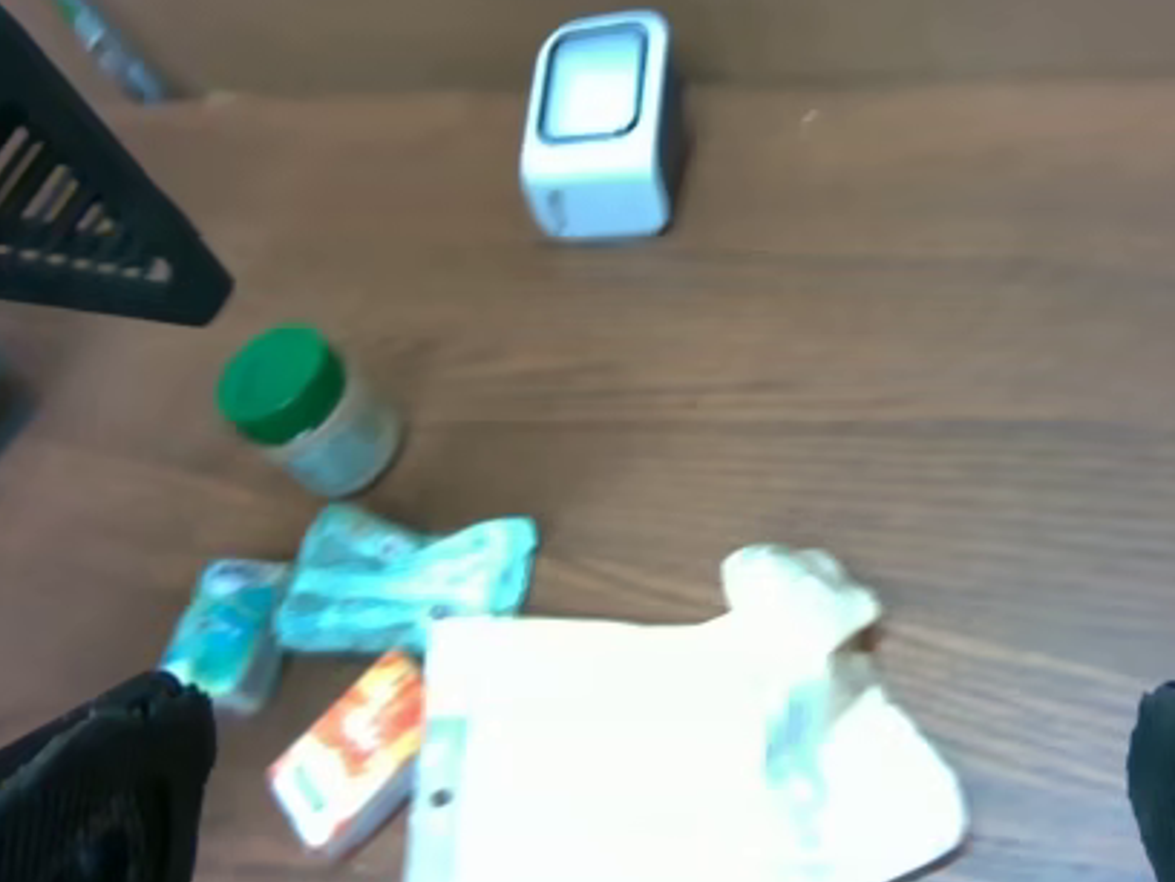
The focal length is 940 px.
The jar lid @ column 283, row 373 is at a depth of 49 cm.
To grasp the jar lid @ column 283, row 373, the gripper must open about 6 cm.
